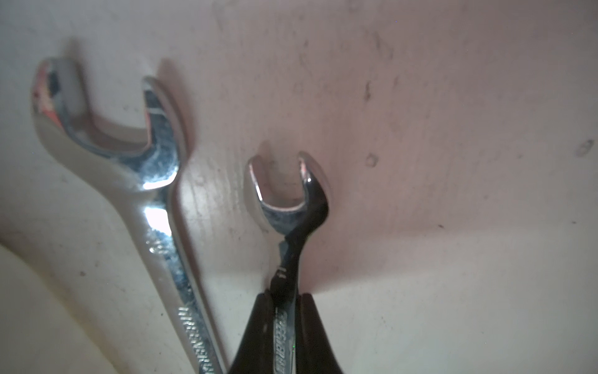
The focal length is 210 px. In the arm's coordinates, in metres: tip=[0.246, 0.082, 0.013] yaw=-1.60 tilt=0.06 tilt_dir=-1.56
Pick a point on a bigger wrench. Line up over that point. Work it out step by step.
Bigger wrench: pixel (151, 181)
Spot straight below the gripper: (292, 305)
Gap right in the picture: about -0.046 m
Gap up in the picture: about 0.059 m
Picture right, in the arm's axes = (cos(yaw), sin(yaw)) = (cos(-1.60), sin(-1.60)) = (-0.029, -1.000)
Picture up, in the arm's axes = (-sin(yaw), cos(yaw)) = (1.000, -0.029)
Move = gap right * picture right + gap up * picture up = -0.046 * (-0.029, -1.000) + 0.059 * (1.000, -0.029) = (0.060, 0.044) m
Goal = tip + move = (0.246, 0.082) + (0.060, 0.044) = (0.306, 0.126) m
Distance to move = sqrt(0.060^2 + 0.044^2) = 0.074 m
Lined up to begin with (within 0.02 m)? 0.074 >= 0.02, so no
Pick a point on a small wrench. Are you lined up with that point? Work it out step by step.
Small wrench: pixel (286, 207)
Spot straight below the gripper: (292, 305)
Gap right in the picture: about -0.002 m
Gap up in the picture: about 0.047 m
Picture right, in the arm's axes = (cos(yaw), sin(yaw)) = (cos(-1.60), sin(-1.60)) = (-0.029, -1.000)
Picture up, in the arm's axes = (-sin(yaw), cos(yaw)) = (1.000, -0.029)
Move = gap right * picture right + gap up * picture up = -0.002 * (-0.029, -1.000) + 0.047 * (1.000, -0.029) = (0.047, 0.001) m
Goal = tip + move = (0.246, 0.082) + (0.047, 0.001) = (0.293, 0.083) m
Distance to move = sqrt(0.047^2 + 0.001^2) = 0.047 m
Lined up (within 0.02 m)? 0.047 >= 0.02, so no
